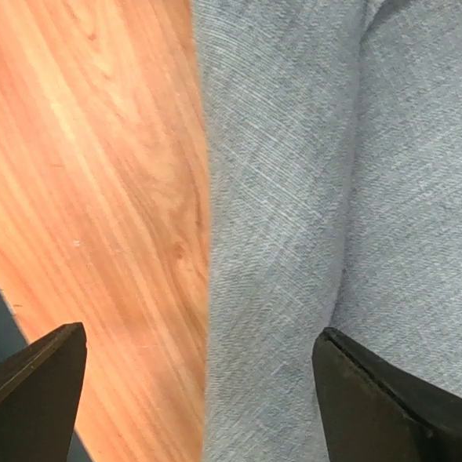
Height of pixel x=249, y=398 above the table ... 36 millimetres
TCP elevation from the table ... 57 millimetres
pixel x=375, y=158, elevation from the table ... 0 millimetres
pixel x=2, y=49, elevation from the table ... 0 millimetres
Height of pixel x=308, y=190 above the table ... 33 millimetres
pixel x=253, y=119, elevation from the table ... 33 millimetres
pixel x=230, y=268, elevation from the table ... 32 millimetres
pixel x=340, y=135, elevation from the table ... 28 millimetres
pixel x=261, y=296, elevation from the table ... 35 millimetres
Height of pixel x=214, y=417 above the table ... 33 millimetres
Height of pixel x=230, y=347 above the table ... 34 millimetres
